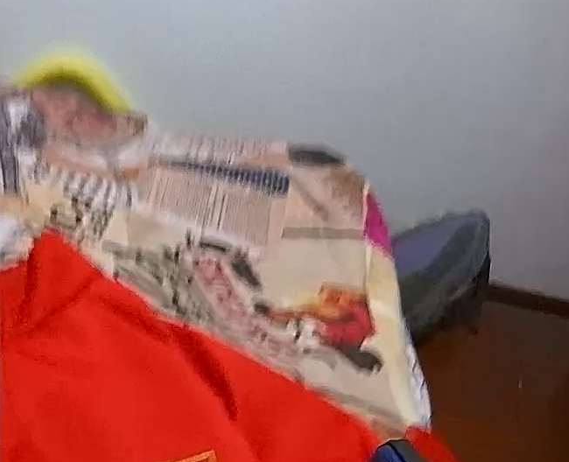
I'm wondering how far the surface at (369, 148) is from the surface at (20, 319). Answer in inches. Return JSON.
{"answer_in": 53.2}

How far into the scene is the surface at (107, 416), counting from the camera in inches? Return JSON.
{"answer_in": 11.7}

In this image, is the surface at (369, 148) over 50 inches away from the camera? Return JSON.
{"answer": true}

